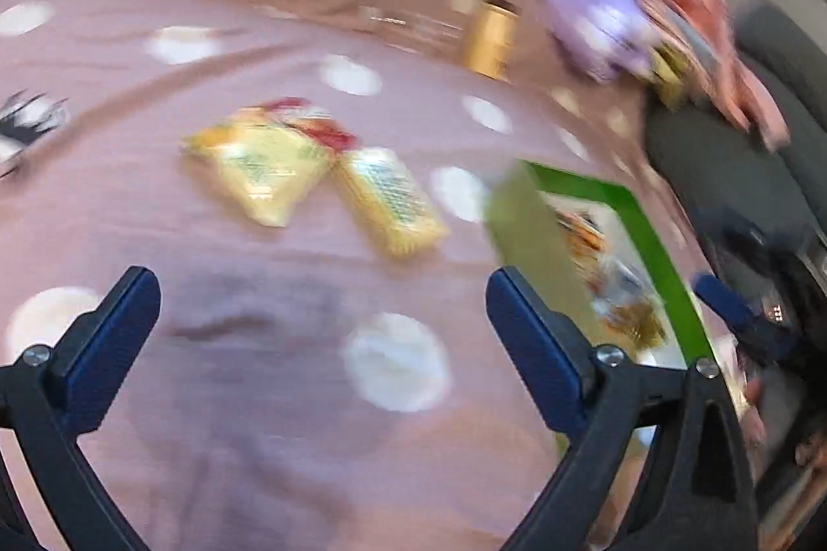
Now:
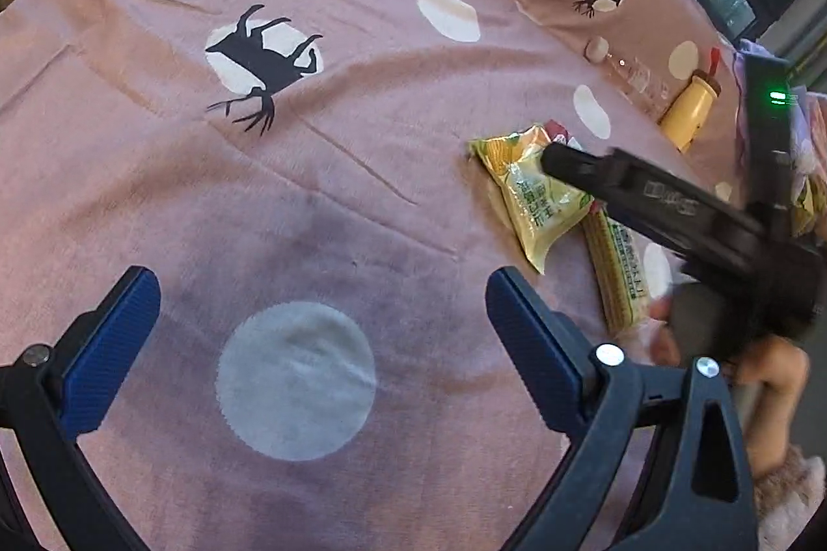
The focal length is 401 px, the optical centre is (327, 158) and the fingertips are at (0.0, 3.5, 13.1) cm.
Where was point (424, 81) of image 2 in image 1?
[151, 106]
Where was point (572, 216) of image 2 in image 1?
[310, 169]
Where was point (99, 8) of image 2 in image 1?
out of view
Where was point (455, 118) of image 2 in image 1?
[178, 126]
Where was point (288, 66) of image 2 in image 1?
[38, 130]
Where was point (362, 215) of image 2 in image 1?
[93, 222]
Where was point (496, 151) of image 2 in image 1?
[208, 139]
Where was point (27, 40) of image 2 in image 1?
out of view
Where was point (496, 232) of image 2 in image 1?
[222, 204]
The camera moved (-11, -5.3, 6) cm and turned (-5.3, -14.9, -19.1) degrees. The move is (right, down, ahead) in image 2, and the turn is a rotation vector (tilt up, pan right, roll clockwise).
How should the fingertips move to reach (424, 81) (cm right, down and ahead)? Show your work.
Match in image 1: (151, 106)
Lens distortion: too large to triangulate
Depth by eye ≈ 27.7 cm
Right of the camera ≈ 6.9 cm
Down from the camera ≈ -5.5 cm
Offset = (right, down, depth) - fingertips = (6.9, -5.5, 27.7) - (0.0, 3.5, 13.1) = (6.9, -9.0, 14.6) cm
Between the fingers? no
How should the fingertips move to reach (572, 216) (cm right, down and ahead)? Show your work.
Match in image 1: (310, 169)
Lens distortion: too large to triangulate
Depth by eye ≈ 24.2 cm
Right of the camera ≈ 17.2 cm
Down from the camera ≈ 4.1 cm
Offset = (right, down, depth) - fingertips = (17.2, 4.1, 24.2) - (0.0, 3.5, 13.1) = (17.2, 0.6, 11.1) cm
Between the fingers? no
